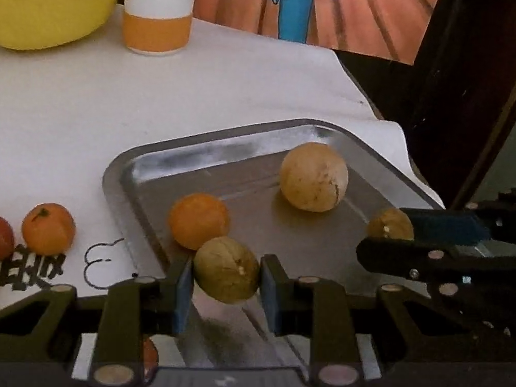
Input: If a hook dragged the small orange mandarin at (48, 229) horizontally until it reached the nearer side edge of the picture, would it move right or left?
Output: left
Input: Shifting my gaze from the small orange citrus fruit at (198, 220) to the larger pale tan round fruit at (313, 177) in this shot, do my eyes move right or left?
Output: right
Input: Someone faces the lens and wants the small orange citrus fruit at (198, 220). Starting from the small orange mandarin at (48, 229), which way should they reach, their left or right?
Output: left
